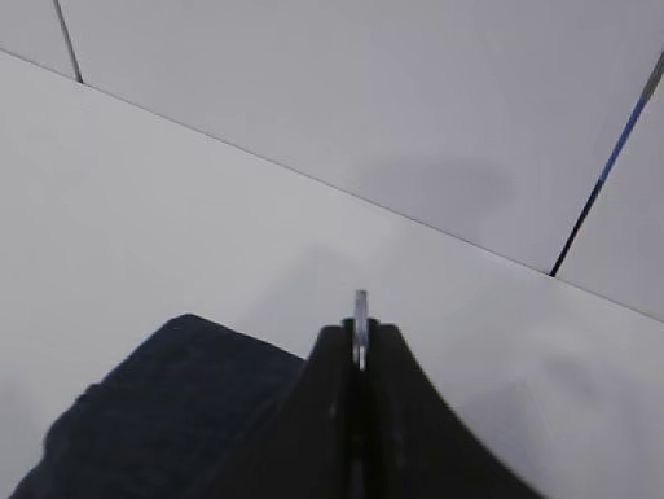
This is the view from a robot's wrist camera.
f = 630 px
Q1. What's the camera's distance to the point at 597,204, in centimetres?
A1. 36.9 cm

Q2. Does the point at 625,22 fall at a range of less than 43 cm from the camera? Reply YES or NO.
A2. YES

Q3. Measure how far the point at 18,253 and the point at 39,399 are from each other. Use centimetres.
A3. 11.0 cm

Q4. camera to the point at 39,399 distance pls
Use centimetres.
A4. 35.6 cm

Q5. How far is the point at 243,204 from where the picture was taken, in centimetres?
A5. 45.7 cm

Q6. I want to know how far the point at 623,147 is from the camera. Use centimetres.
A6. 33.6 cm

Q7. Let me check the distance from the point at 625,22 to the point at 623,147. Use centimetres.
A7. 7.1 cm

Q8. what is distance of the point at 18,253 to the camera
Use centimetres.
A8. 42.0 cm

